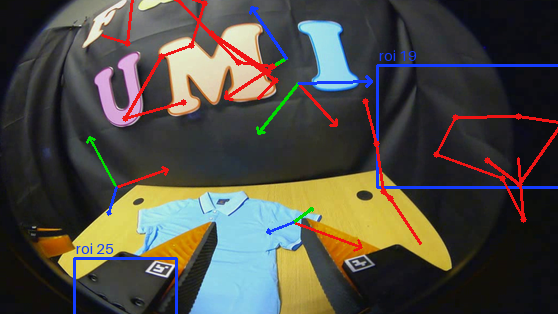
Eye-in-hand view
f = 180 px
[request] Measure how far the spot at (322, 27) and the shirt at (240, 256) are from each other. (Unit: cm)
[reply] ~80.6cm
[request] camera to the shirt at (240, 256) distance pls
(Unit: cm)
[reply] ~32.7cm
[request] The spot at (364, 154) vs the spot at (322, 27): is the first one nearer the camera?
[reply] no
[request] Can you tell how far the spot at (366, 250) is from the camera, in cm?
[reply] ~9.0cm
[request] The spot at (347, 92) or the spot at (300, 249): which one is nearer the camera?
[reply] the spot at (300, 249)
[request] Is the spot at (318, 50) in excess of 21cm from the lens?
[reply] yes
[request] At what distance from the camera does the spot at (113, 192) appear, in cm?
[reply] ~55.5cm
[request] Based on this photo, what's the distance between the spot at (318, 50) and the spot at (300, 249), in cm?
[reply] ~64.8cm
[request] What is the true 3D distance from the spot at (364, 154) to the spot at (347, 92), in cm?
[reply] ~27.1cm
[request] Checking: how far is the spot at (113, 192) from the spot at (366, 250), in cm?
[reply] ~100.9cm
